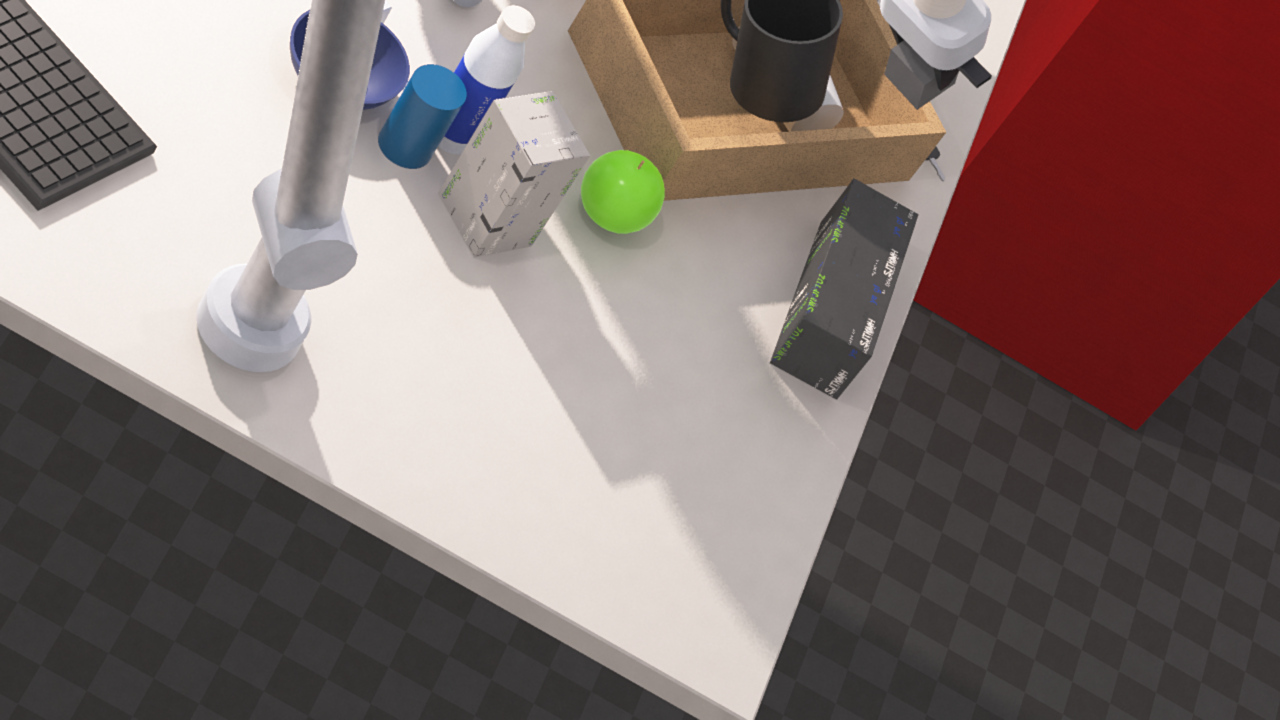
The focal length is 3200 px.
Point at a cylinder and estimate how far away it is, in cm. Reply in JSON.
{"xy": [422, 116], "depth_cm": 274.6}
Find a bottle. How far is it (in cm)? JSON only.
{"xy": [488, 73], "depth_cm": 275.1}
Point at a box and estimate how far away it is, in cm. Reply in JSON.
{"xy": [845, 289], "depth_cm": 283.6}
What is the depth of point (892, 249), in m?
2.892
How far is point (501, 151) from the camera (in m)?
2.705
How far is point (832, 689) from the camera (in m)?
3.907
